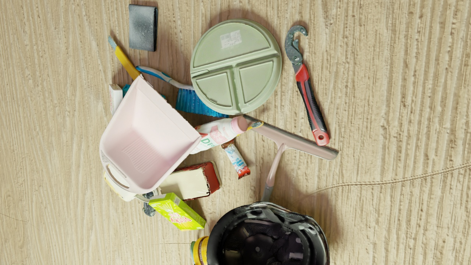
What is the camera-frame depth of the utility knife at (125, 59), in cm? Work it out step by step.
Edge pixels: (109, 35), (142, 77)
Actual span across the view ≈ 15.6 cm
Span in pixels = √((142 − 109)² + (77 − 35)²) = 53 px
Focal length ≈ 340 px
Distance = focal length × actual span ÷ span in pixels = 340 × 15.6 ÷ 53 = 100.1 cm
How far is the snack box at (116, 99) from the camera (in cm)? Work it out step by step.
Edge pixels: (111, 84), (113, 115)
Actual span across the view ≈ 9.0 cm
Span in pixels = √((113 − 111)² + (115 − 84)²) = 31 px
Distance = focal length × actual span ÷ span in pixels = 340 × 9.0 ÷ 31 = 98.7 cm
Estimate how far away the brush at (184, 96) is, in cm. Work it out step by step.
Edge pixels: (136, 66), (228, 116)
Actual span across the view ≈ 27.9 cm
Span in pixels = √((228 − 136)² + (116 − 66)²) = 105 px
Distance = focal length × actual span ÷ span in pixels = 340 × 27.9 ÷ 105 = 90.3 cm
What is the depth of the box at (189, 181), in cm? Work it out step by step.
Edge pixels: (158, 188), (219, 175)
Actual span across the view ≈ 17.2 cm
Span in pixels = √((219 − 158)² + (188 − 175)²) = 62 px
Distance = focal length × actual span ÷ span in pixels = 340 × 17.2 ÷ 62 = 94.3 cm
